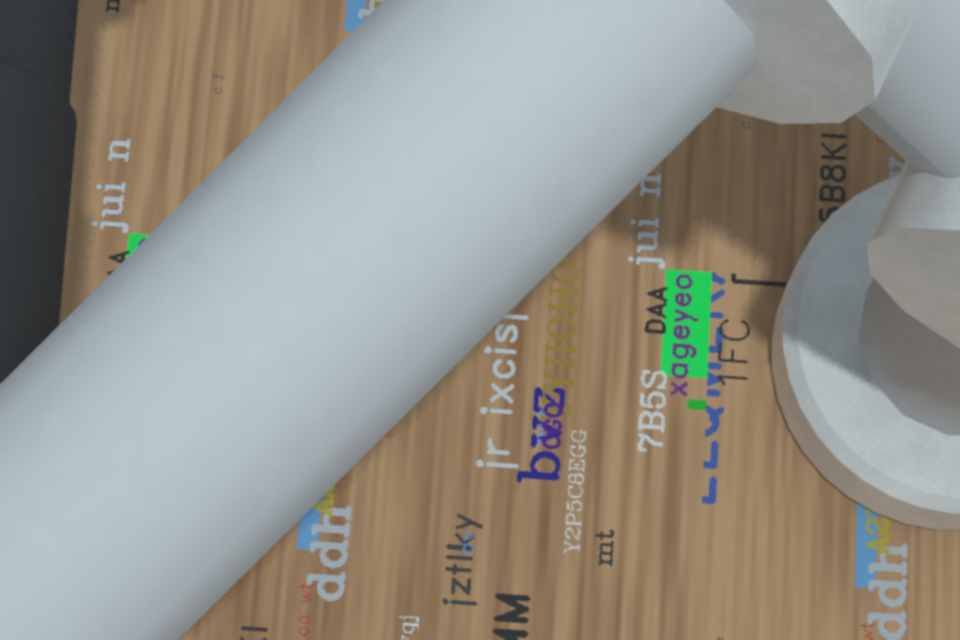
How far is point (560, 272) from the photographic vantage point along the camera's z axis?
726mm

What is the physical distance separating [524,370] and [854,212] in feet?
0.376

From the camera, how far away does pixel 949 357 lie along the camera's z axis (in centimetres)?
61.1

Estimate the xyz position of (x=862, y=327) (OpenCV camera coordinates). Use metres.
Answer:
(0.115, 0.002, 0.678)

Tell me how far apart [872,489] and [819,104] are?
9.55 inches

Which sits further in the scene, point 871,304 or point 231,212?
point 871,304

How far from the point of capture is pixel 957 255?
0.503 metres

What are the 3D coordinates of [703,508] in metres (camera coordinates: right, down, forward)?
(0.070, 0.059, 0.706)

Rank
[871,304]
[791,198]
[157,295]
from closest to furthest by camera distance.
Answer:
[157,295]
[871,304]
[791,198]

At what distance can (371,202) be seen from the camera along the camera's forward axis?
0.436 m

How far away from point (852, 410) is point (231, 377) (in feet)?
0.950

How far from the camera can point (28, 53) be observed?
0.512 metres

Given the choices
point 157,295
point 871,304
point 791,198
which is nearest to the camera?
point 157,295

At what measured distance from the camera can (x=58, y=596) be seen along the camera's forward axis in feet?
1.448

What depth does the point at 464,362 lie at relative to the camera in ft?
2.357

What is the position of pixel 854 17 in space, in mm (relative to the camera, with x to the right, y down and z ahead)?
(70, -57, 425)

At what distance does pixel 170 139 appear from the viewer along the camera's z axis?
29.06 inches

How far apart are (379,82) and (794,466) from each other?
0.307m

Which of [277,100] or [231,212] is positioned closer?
[231,212]

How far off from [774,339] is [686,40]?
0.282m

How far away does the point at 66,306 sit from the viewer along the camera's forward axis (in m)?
0.723

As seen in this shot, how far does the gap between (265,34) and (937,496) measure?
265mm
